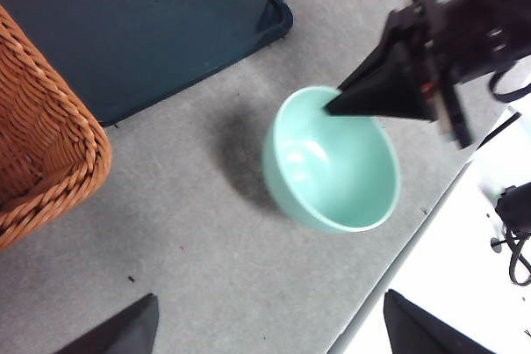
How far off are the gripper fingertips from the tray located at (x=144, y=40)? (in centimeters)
31.1 centimeters.
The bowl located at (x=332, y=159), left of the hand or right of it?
Right.
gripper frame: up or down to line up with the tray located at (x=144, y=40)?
Up.
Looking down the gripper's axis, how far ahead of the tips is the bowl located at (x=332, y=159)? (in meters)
0.258 meters.
